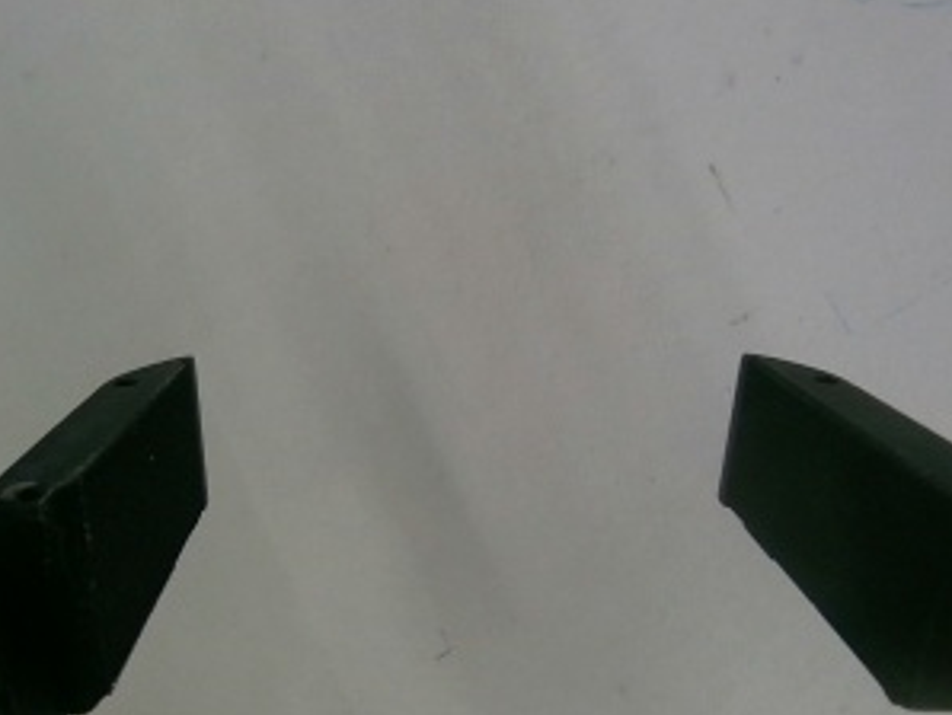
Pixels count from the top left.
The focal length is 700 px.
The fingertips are 86mm off the table.
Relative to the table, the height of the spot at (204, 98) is 0mm.
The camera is 197mm above the table.
